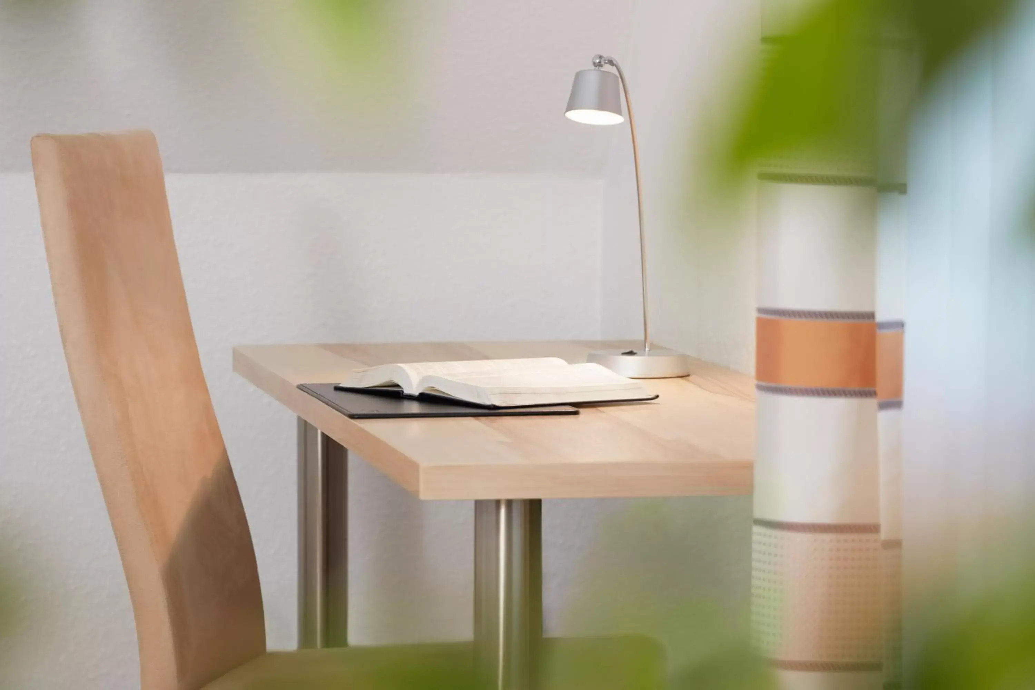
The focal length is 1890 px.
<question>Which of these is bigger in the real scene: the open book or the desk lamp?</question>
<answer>The desk lamp</answer>
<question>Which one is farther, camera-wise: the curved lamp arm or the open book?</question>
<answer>The curved lamp arm</answer>
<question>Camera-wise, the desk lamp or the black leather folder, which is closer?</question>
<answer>The black leather folder</answer>
